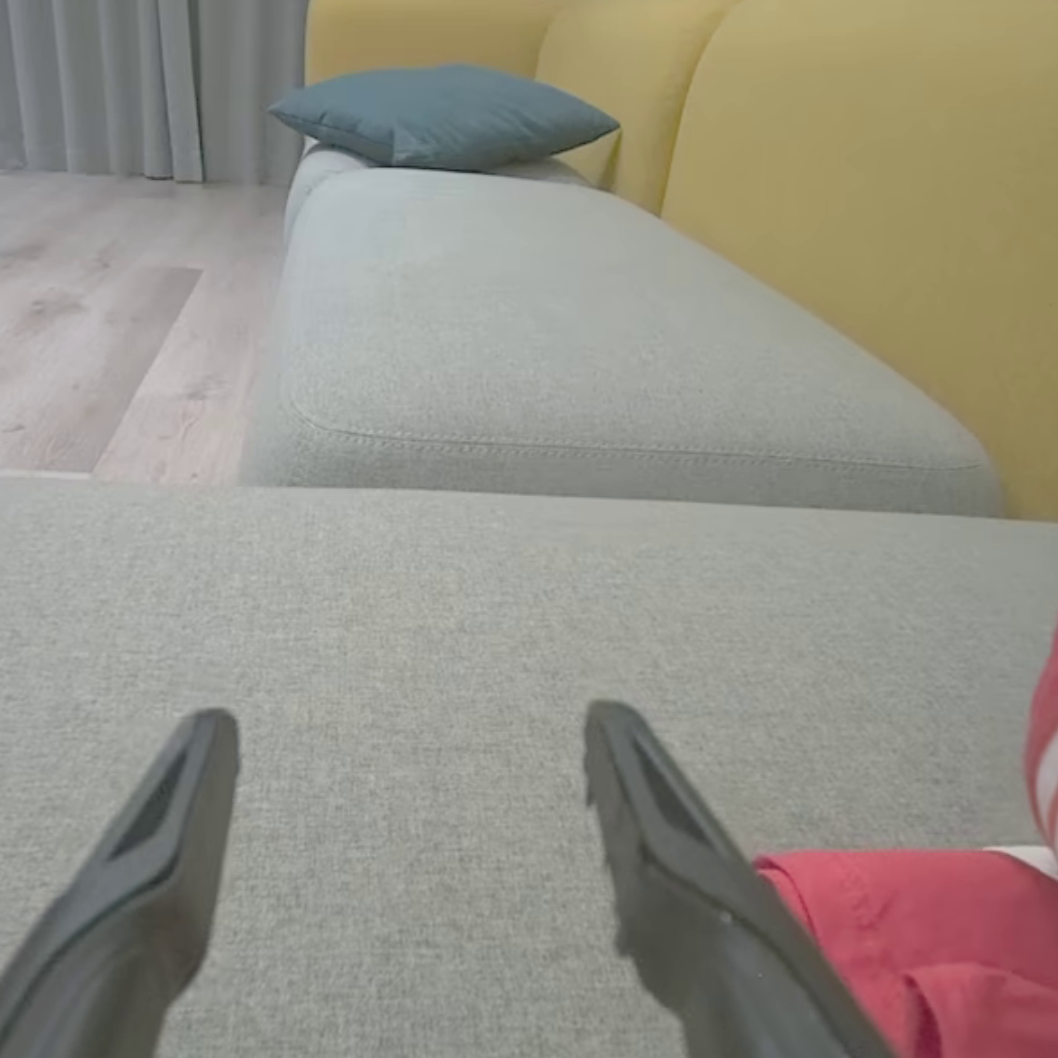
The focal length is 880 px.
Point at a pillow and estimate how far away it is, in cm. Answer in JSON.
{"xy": [440, 112], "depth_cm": 150.2}
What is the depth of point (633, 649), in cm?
30.9
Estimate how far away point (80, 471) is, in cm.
124.6
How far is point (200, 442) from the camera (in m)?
1.35
